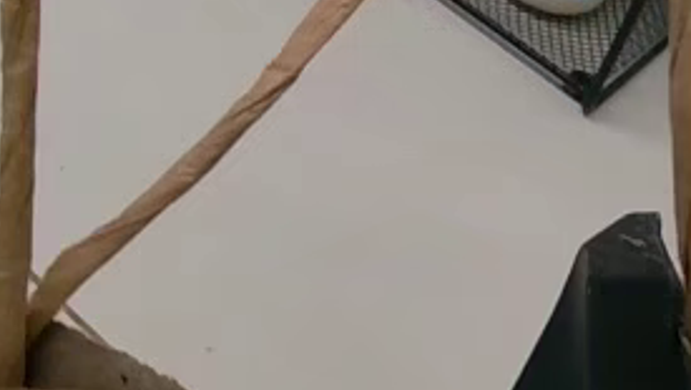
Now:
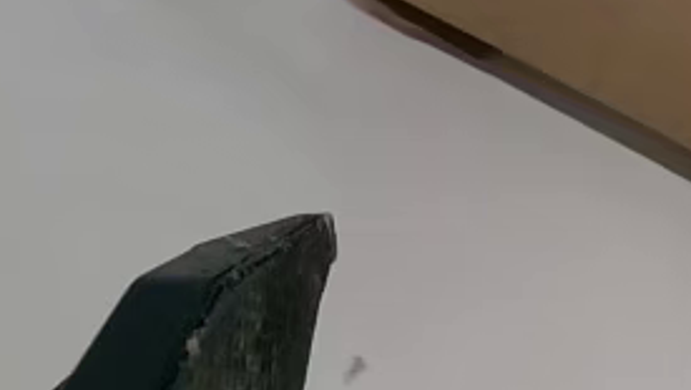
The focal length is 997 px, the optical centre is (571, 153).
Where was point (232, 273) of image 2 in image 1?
on the gripper
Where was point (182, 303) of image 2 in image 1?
on the gripper
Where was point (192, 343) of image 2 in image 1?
on the gripper
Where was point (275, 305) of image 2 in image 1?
on the gripper
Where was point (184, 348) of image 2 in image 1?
on the gripper
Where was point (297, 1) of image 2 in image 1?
out of view
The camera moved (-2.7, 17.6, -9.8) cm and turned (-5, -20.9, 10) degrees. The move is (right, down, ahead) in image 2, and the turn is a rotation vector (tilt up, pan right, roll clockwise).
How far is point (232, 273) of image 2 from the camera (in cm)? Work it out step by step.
Same point in image 1: it moves with the camera, so can't triangulate
Estimated depth: about 8.0 cm
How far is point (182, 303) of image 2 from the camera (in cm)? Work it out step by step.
Same point in image 1: it moves with the camera, so can't triangulate
Estimated depth: about 7.5 cm
